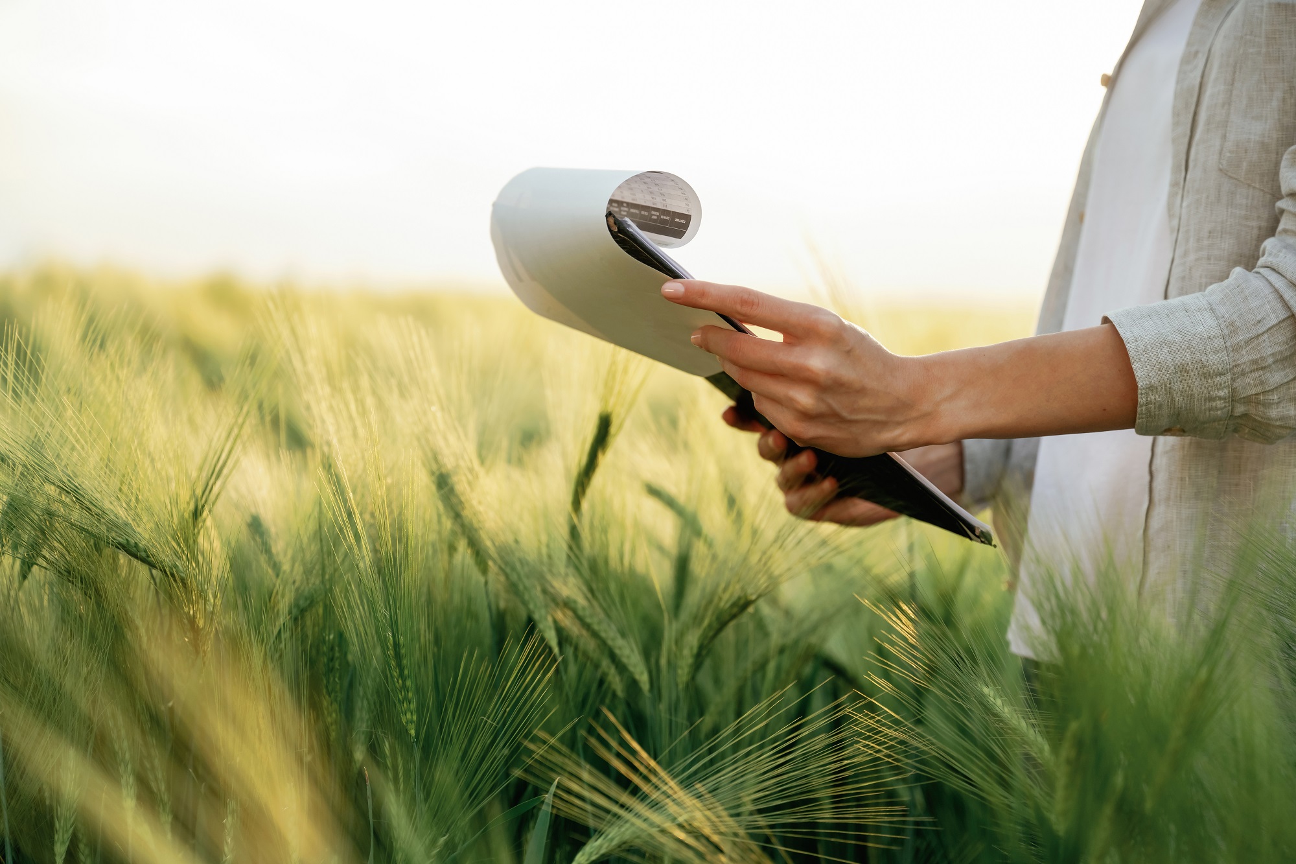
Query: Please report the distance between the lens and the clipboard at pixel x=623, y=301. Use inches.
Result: 25.8
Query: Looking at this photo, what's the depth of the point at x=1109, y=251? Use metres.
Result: 0.818
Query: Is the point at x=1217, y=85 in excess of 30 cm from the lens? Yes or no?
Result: Yes
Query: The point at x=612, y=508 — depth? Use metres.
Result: 0.892
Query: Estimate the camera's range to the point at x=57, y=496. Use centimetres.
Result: 66.7
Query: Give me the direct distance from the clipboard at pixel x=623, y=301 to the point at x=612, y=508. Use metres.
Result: 0.273
